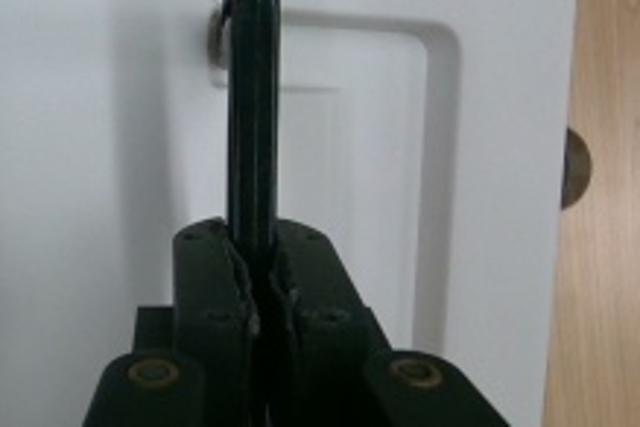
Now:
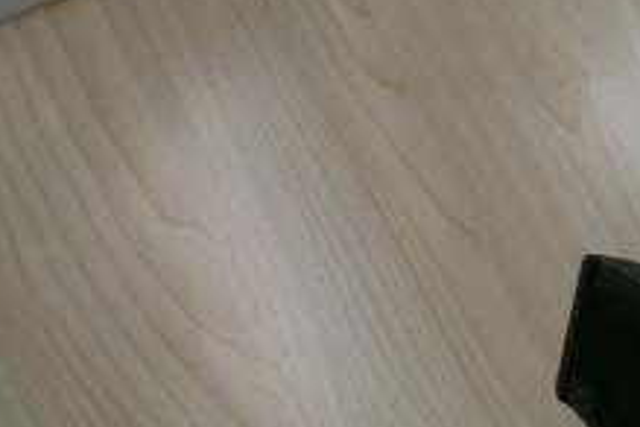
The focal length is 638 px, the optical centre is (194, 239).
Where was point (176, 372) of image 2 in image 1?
out of view
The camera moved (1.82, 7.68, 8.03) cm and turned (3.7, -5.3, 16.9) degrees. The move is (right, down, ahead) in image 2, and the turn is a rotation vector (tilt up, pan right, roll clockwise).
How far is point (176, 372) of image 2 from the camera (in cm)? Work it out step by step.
Same point in image 1: out of view, so can't triangulate
Estimated depth ≈ 22.8 cm
